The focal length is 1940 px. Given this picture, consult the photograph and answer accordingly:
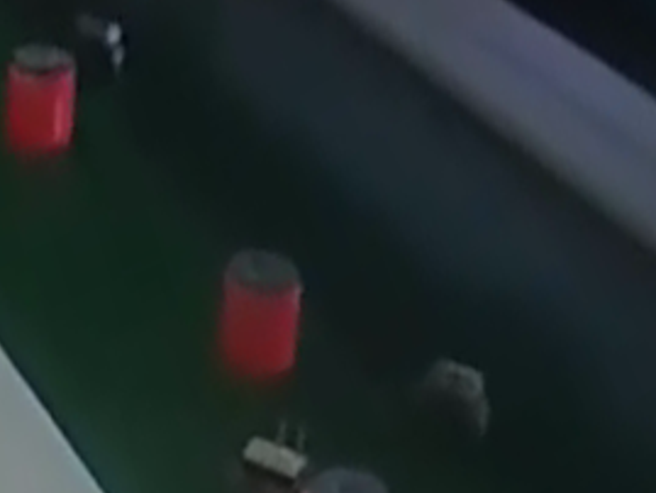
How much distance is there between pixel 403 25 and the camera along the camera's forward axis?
3.032ft

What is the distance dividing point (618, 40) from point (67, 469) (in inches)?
17.71

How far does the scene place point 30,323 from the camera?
1010 millimetres

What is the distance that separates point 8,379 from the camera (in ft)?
2.774

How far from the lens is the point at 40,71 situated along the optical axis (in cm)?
88.0

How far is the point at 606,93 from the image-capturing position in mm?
831

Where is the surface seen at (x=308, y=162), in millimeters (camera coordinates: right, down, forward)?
(-10, -43, 989)

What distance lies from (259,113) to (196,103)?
0.033 m

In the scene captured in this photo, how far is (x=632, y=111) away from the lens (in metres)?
0.827

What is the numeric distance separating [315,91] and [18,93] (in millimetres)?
169

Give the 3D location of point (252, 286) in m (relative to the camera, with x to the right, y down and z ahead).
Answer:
(-0.029, 0.015, 0.731)

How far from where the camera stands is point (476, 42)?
87.9 centimetres

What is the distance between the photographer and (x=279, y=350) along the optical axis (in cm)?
74.0

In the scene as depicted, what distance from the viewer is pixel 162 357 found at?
0.993 metres

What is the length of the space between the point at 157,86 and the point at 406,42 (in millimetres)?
137

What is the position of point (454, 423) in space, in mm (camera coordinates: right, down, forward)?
(48, 67, 740)

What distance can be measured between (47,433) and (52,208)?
0.202 metres
